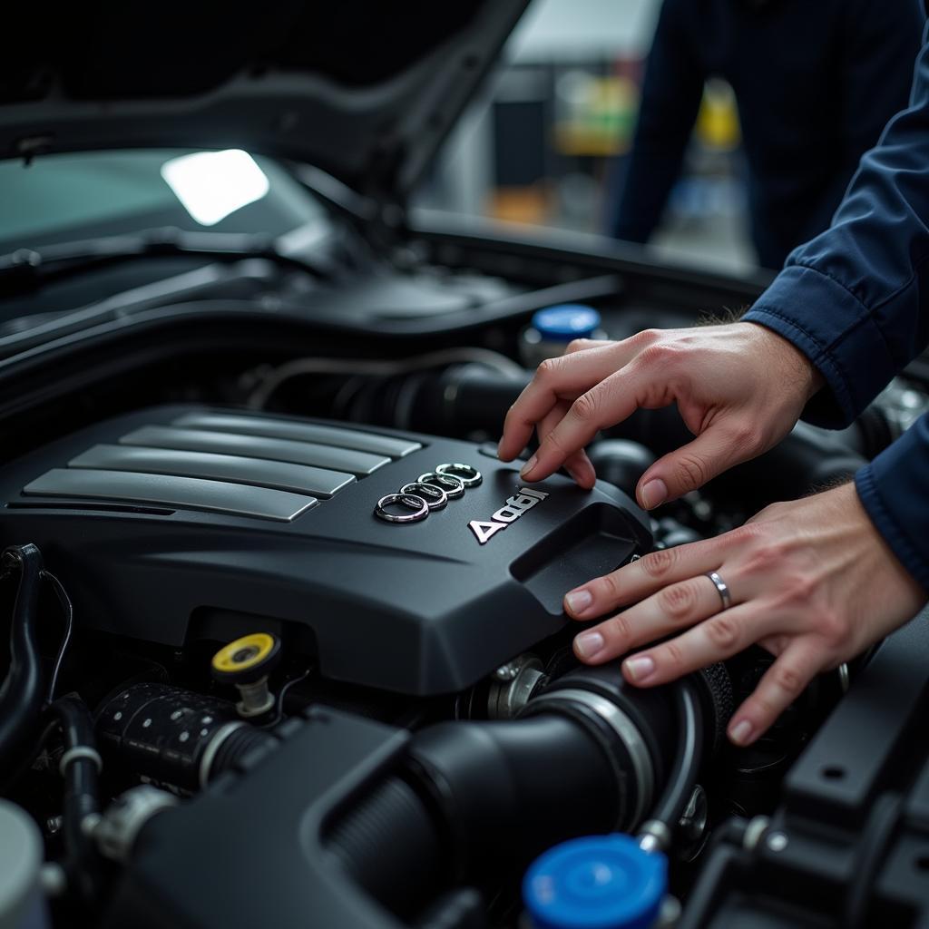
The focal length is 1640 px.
**Distance from camera: which is greater, the point at 161,75 or the jacket cuff at 827,341?**
The point at 161,75 is farther.

**In terms of distance to the camera, which is greater: the yellow cap at 243,653 or the blue cap at 566,322?**
That would be the blue cap.

**Does the gap between the lens and the black engine component at 175,736 exceed 60 inches?**
no

